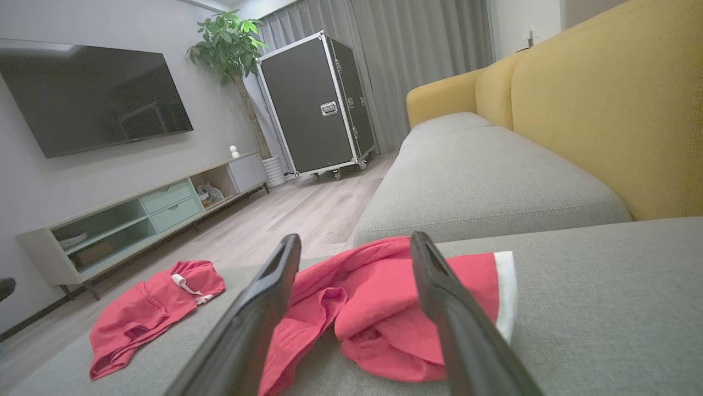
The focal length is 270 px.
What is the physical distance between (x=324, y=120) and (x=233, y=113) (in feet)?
4.425

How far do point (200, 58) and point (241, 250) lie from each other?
93.28 inches

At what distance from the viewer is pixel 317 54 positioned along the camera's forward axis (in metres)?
2.342

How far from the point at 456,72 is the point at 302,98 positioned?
5.964 feet

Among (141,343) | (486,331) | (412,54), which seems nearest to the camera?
(486,331)

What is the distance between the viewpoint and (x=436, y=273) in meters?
0.084

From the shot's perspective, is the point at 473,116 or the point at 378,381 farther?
the point at 473,116

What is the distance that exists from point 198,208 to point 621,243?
2.528m

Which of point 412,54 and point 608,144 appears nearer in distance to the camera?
point 608,144

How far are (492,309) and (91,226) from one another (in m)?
2.452

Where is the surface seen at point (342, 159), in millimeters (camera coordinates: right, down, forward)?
(-94, -604, 2696)

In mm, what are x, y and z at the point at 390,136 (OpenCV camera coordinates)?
(500, -1095, 3536)

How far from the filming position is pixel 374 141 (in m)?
3.412

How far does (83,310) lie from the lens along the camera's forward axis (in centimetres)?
148.2

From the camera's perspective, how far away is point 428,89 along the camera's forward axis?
98.05 inches

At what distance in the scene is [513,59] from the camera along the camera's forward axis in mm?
1317

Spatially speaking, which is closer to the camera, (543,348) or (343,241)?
(543,348)

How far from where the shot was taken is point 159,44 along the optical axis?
2.438 meters

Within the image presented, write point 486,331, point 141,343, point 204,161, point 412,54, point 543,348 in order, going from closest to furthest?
point 486,331 < point 543,348 < point 141,343 < point 204,161 < point 412,54

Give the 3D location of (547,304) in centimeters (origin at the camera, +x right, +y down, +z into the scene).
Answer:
(17.9, 7.7, 24.4)

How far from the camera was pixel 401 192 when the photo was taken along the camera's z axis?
72.5 cm

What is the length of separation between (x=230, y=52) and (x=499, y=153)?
317.6 centimetres

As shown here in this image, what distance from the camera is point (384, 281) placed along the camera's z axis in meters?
0.246
